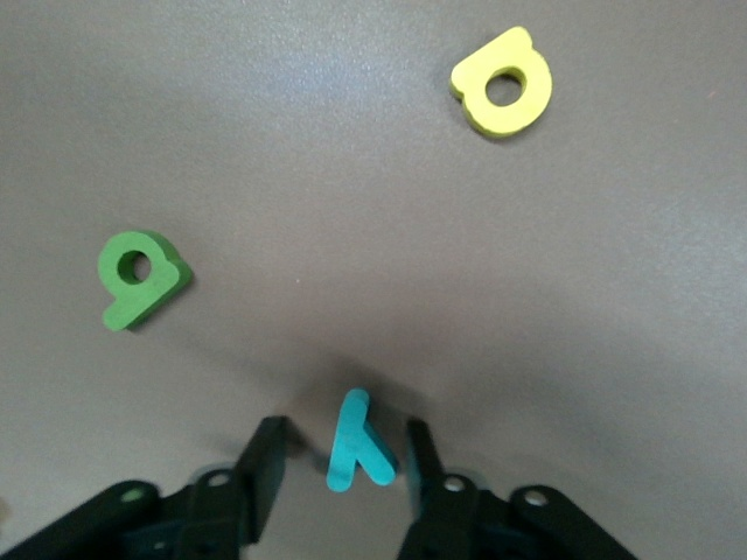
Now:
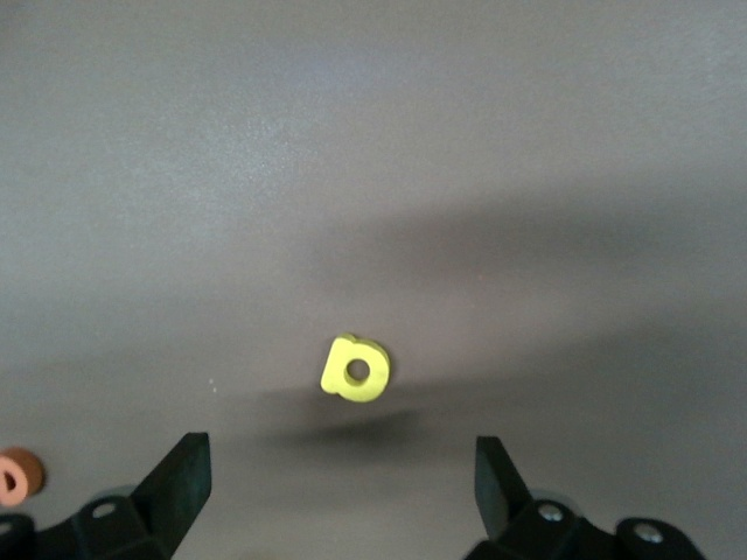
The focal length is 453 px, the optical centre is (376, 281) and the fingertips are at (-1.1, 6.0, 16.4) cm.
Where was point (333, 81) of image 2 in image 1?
out of view
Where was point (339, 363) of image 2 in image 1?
[488, 64]
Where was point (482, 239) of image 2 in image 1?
out of view
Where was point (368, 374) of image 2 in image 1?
[515, 100]
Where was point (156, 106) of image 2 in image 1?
out of view
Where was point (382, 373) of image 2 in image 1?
[534, 106]
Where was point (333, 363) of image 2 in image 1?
[480, 60]
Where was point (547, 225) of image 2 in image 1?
out of view
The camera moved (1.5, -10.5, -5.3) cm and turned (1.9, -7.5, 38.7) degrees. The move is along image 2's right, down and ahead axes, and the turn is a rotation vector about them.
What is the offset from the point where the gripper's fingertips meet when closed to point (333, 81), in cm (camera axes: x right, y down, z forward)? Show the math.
Match in image 1: out of view, so can't triangulate
Estimated depth ≈ 16.7 cm
Right of the camera = (x - centre x) · depth / focal length = (333 - 376) · 16.7 / 453 = -1.6 cm
Down from the camera = (y - centre y) · depth / focal length = (81 - 281) · 16.7 / 453 = -7.4 cm
From the fingertips = (right, down, depth) - fingertips = (-1.6, -7.4, 16.7) - (-1.1, 6.0, 16.4) = (-0.5, -13.4, 0.3) cm
Between the fingers? no
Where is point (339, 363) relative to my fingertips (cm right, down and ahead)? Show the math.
Match in image 1: (488, 64)
Lens distortion: small
Without the rotation = (488, 64) rotated by (-1.9, 7.5, -38.7) degrees = (387, 36)
Shift in y = 36 - 363 = -327 px
Pixels from centre = 36 - 281 = -245 px
Depth = (focal length · move down - pixels from centre · move ahead) / shift = (453 · (-10.5) - (-245) · (-5.3)) / (-327) = (-4756.5 - 1298.5) / (-327) = -6055 / (-327) = 18.5 cm
Right of the camera = (x - centre x) · depth / focal length = (339 - 376) · 18.5 / 453 = -1.5 cm
Down from the camera = (y - centre y) · depth / focal length = (363 - 281) · 18.5 / 453 = 3.3 cm
From the fingertips = (right, down, depth) - fingertips = (-1.5, 3.3, 18.5) - (-1.1, 6.0, 16.4) = (-0.4, -2.7, 2.1) cm
Between the fingers? no
